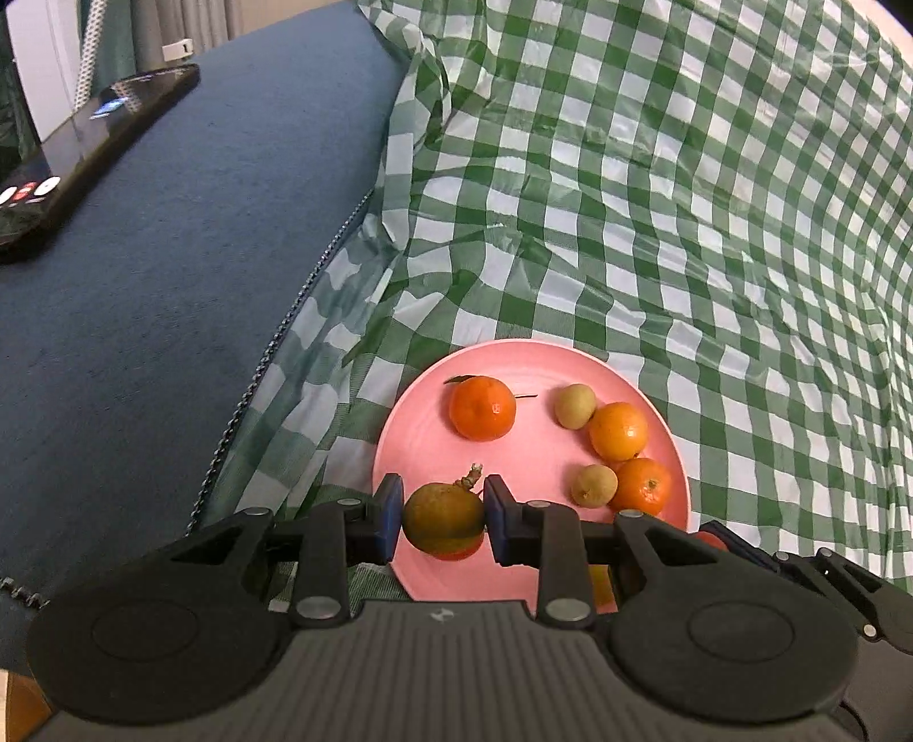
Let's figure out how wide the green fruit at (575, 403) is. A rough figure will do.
around 3 centimetres
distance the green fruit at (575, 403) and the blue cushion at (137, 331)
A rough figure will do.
around 24 centimetres
